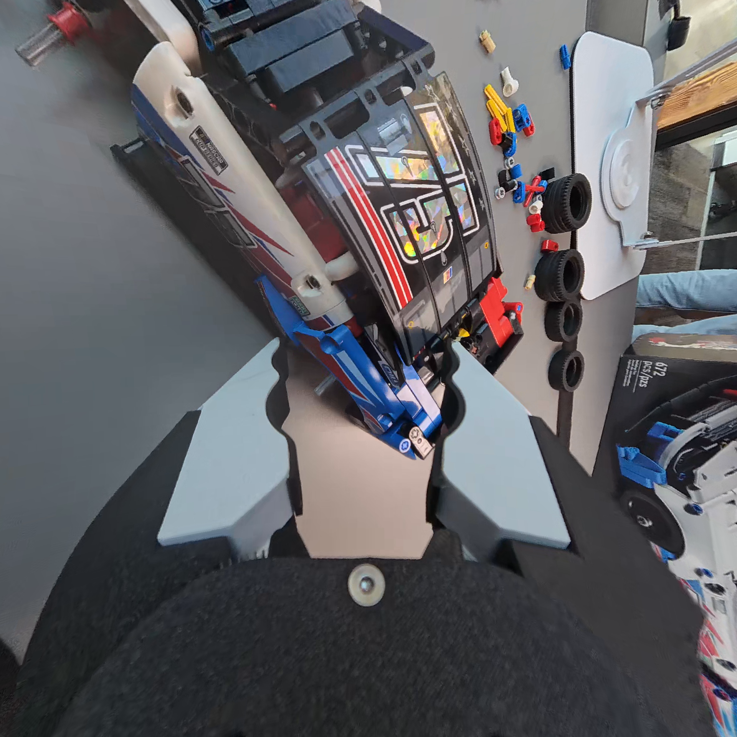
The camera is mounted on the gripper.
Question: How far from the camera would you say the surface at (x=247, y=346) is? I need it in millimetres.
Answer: Roughly 155 millimetres

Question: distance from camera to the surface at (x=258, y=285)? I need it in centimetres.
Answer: Roughly 13.8 centimetres

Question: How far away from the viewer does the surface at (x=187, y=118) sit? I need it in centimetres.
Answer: Roughly 9.6 centimetres

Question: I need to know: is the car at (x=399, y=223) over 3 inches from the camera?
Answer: Yes

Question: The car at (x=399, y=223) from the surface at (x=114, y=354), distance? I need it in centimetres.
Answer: Roughly 12.6 centimetres

